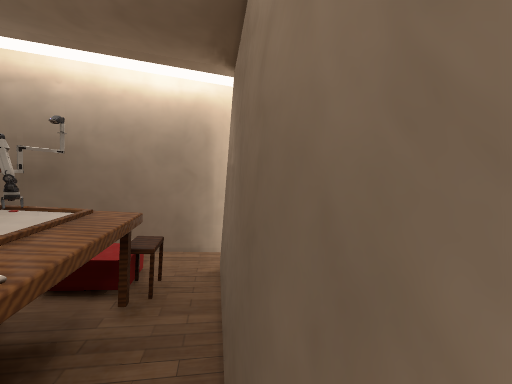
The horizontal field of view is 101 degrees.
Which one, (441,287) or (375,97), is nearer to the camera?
(441,287)

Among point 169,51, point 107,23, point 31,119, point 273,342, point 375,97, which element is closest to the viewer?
point 375,97

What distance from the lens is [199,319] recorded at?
159.6 cm

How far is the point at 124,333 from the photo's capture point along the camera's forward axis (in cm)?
140.4

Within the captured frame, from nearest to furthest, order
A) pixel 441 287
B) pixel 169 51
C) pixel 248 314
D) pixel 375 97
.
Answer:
pixel 441 287 < pixel 375 97 < pixel 248 314 < pixel 169 51

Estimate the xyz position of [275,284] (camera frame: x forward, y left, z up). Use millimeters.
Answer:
(393, -37, -174)

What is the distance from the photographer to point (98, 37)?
1904mm

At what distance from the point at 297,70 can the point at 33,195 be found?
3.416 meters

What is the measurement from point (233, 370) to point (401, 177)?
40.39 inches

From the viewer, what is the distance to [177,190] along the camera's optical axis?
108.21 inches

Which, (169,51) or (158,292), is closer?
(158,292)

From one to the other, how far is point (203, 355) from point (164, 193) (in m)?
1.946

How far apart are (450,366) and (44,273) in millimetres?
1052

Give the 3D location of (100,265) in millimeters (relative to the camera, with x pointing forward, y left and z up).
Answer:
(1816, 1353, -639)

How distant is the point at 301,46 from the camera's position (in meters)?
0.347

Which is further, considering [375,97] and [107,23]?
[107,23]

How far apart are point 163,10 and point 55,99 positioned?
188.1cm

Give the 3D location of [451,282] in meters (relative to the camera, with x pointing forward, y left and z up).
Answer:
(0.109, -0.102, -0.047)

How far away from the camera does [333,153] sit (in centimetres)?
22.8

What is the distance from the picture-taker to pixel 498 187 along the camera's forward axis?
9.4 cm

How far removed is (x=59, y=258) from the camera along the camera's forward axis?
2.666ft

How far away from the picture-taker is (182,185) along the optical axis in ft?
9.035

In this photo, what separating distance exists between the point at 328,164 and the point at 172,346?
1621 millimetres
